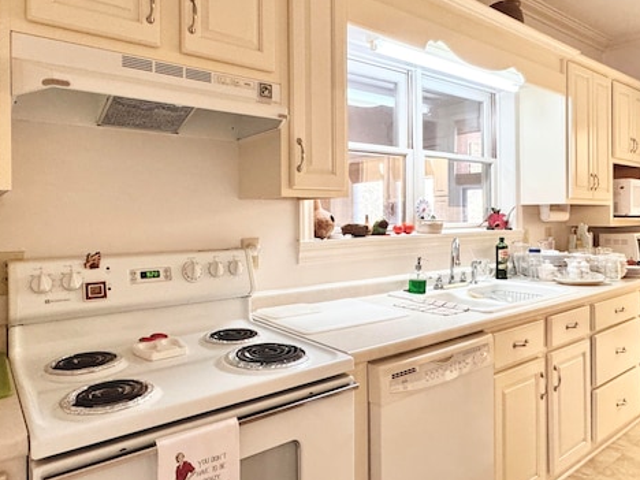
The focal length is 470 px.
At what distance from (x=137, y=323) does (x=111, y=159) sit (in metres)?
0.57

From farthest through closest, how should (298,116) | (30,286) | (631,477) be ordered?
(631,477) > (298,116) > (30,286)

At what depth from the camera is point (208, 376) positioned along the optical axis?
125cm

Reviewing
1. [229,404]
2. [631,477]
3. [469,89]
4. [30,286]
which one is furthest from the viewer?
[469,89]

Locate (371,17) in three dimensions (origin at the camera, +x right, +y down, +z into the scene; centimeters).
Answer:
(21, -93, 191)

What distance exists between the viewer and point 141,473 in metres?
1.04

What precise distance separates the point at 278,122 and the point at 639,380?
110 inches

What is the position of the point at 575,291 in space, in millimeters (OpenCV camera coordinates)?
(1318, 264, 2450)

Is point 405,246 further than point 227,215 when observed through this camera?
Yes

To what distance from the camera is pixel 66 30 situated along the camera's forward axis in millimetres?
1198

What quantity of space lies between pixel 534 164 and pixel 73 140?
2868mm

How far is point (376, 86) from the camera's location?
2.67 m

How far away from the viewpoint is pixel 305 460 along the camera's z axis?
1292mm

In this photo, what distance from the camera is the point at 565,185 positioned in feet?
10.2

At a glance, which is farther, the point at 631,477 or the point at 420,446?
the point at 631,477

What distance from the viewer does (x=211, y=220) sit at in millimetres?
1835

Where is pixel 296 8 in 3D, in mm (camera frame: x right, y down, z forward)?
(-85, -826, 1633)

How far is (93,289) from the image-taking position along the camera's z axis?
59.2 inches

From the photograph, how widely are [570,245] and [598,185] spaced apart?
18.6 inches

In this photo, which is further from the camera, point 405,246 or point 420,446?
point 405,246

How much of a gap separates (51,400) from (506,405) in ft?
5.44

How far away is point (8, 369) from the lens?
1.29 m

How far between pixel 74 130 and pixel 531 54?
2520mm
